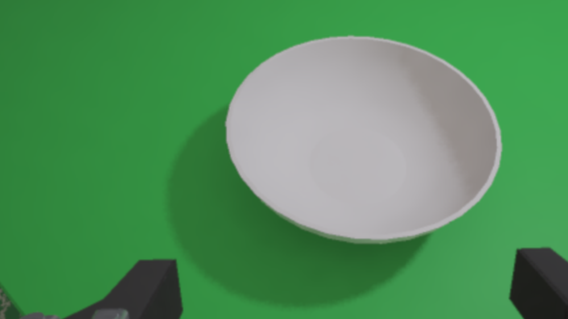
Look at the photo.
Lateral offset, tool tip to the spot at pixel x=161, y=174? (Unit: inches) left: 5
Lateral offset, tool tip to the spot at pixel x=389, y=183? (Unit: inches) right: 2
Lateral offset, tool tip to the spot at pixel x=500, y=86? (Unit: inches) right: 7
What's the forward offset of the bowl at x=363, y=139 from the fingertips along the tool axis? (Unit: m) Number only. 0.25
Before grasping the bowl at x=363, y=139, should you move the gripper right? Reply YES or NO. YES
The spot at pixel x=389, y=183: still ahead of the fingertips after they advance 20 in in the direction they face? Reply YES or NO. NO
